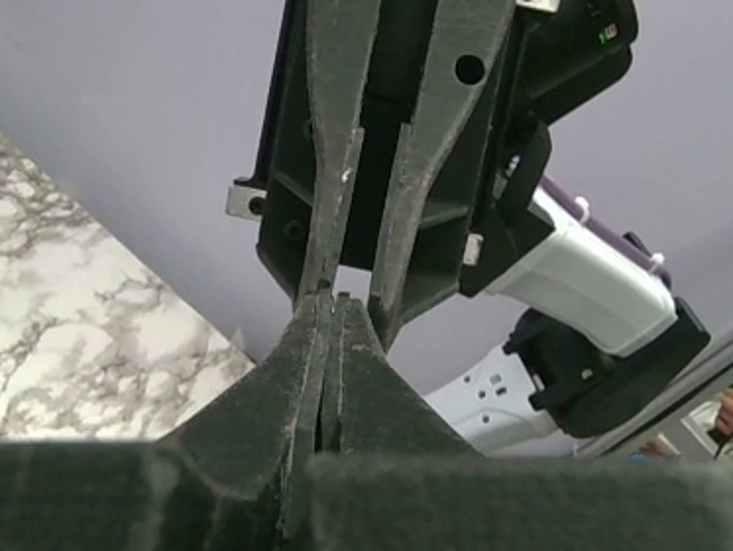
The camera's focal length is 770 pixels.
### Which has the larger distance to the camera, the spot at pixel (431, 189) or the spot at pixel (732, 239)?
My answer is the spot at pixel (732, 239).

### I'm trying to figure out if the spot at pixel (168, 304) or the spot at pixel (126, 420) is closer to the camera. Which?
The closer one is the spot at pixel (126, 420).

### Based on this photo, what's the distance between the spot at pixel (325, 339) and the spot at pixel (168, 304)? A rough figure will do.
Around 778 mm, point to point.

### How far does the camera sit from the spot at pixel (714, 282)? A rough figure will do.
Depth: 755 mm.

